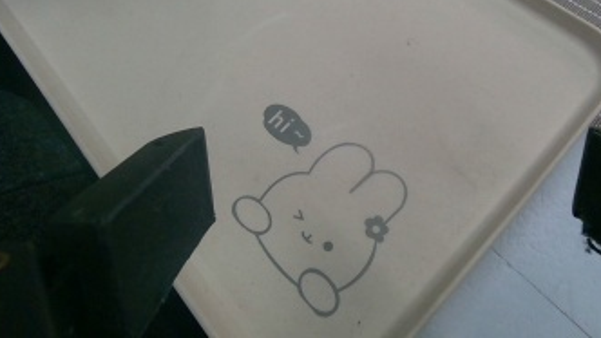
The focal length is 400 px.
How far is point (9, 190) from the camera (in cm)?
18.1
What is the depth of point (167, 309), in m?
0.161
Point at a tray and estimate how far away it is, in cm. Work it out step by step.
Pixel: (391, 85)
Edges: (64, 121), (589, 121)
Span in pixels = 589 - 64 = 525 px
True span ≈ 27.7 cm
Depth = focal length * true span / span in pixels = 400 * 27.7 / 525 = 21.1 cm
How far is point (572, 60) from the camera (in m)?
0.242
